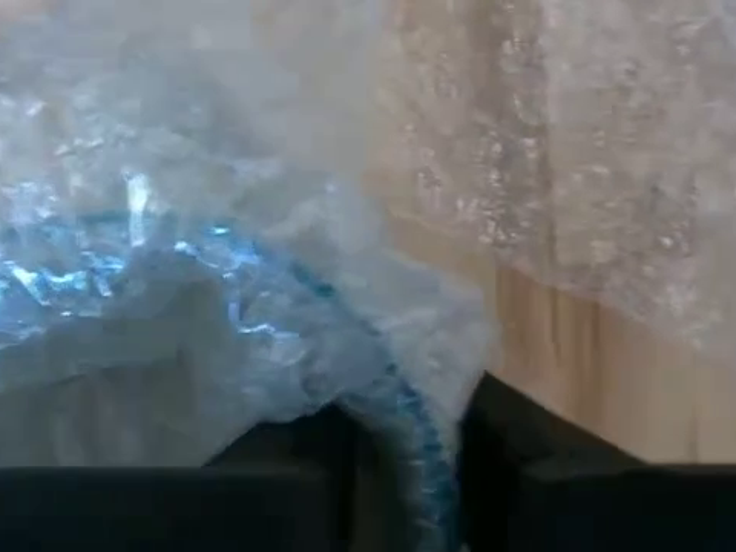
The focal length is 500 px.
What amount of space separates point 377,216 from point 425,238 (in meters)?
0.015

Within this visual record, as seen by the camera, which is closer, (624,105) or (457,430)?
(457,430)

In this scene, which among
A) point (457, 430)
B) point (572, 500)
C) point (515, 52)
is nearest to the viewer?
point (572, 500)

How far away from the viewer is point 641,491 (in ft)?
0.125

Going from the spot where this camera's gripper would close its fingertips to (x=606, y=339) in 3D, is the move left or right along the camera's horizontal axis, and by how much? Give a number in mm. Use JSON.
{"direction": "right", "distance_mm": 65}

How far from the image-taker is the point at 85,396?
0.137 m

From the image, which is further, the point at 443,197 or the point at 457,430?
the point at 443,197

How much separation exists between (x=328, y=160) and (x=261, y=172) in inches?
0.79

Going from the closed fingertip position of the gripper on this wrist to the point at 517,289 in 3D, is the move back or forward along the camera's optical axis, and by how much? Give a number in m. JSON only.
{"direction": "forward", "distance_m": 0.040}

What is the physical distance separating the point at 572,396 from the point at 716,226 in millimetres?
64

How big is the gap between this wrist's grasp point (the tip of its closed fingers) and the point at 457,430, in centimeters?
3.4

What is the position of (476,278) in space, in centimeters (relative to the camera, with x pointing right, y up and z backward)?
(3.2, -0.1, -14.9)

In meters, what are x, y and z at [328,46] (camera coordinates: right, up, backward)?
(-0.011, 0.066, -0.142)

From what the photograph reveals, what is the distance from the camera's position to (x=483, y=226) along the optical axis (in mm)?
147

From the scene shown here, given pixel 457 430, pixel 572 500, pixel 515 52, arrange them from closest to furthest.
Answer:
1. pixel 572 500
2. pixel 457 430
3. pixel 515 52

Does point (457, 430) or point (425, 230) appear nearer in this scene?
point (457, 430)

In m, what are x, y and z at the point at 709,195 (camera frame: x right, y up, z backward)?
(0.097, 0.023, -0.144)

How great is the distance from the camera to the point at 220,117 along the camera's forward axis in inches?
5.69

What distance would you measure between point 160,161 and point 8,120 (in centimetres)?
5.2

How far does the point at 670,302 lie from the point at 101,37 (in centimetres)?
18.5

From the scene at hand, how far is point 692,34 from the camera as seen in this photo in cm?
13.9

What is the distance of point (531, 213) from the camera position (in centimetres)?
14.6

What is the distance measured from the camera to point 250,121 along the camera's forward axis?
0.476ft

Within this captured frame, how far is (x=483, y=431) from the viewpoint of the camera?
6.8cm

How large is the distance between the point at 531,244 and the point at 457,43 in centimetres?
6.1

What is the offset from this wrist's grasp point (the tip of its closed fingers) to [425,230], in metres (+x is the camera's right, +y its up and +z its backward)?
(0.011, 0.032, -0.038)

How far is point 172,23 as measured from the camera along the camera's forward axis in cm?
14.2
